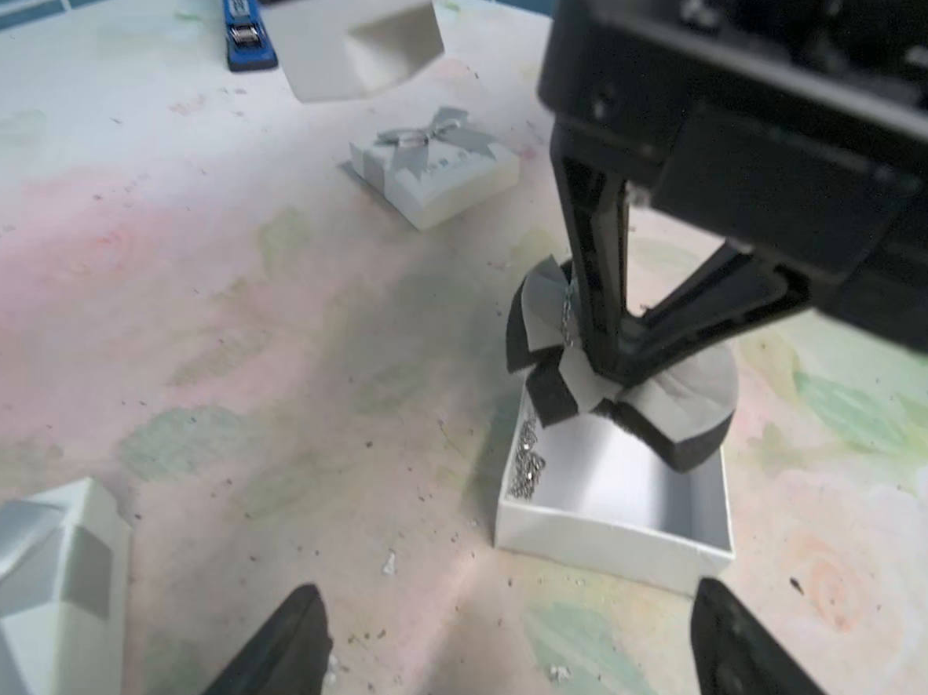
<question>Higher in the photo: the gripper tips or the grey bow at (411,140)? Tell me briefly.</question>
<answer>In the photo, the grey bow at (411,140) appears higher than the gripper tips.</answer>
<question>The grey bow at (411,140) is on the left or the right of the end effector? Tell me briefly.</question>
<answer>Left for the grey bow at (411,140).</answer>
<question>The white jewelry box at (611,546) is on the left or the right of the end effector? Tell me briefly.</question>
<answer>Right for the white jewelry box at (611,546).</answer>
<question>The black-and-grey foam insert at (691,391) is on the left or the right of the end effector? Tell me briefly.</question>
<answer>Right for the black-and-grey foam insert at (691,391).</answer>
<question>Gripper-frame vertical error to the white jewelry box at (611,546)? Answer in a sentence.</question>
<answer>The TCP, moving up or down in gripper coordinates to center on the white jewelry box at (611,546), needs to go 53 mm down.</answer>
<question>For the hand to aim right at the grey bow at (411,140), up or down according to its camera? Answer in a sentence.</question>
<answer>It has to go up to point at the grey bow at (411,140).</answer>
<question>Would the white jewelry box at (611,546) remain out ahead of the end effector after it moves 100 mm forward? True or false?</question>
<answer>false</answer>
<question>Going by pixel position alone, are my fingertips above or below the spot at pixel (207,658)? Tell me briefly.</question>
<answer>In the image, the fingertips are above the spot at pixel (207,658).</answer>
